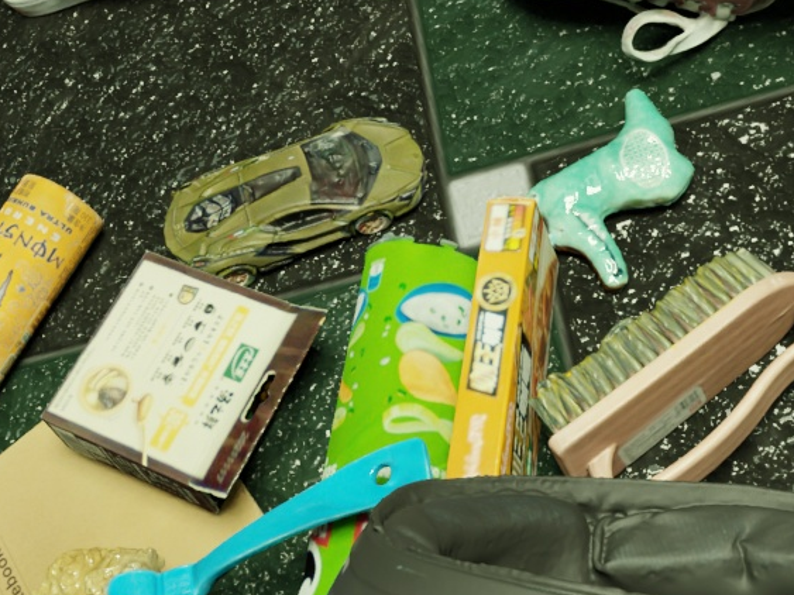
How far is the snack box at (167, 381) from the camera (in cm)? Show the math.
Edge pixels: (229, 281), (124, 472)
Real span ≈ 11.7 cm
Span in the image = √((229 − 124)² + (472 − 281)²) = 218 px
Focal length ≈ 1290 px
Distance = focal length × real span / span in the image = 1290 × 11.7 / 218 = 69.2 cm
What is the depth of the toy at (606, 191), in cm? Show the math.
Edge pixels: (552, 244), (671, 125)
Real span ≈ 8.9 cm
Span in the image = √((671 − 552)² + (244 − 125)²) = 168 px
Distance = focal length × real span / span in the image = 1290 × 8.9 / 168 = 68.3 cm
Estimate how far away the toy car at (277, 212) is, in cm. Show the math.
Edge pixels: (168, 250), (420, 148)
Real span ≈ 15.8 cm
Span in the image = √((420 − 168)² + (250 − 148)²) = 272 px
Distance = focal length × real span / span in the image = 1290 × 15.8 / 272 = 74.9 cm
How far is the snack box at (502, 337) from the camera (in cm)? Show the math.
Edge pixels: (527, 197), (490, 475)
Real span ≈ 13.7 cm
Span in the image = √((527 − 490)² + (475 − 197)²) = 280 px
Distance = focal length × real span / span in the image = 1290 × 13.7 / 280 = 63.1 cm
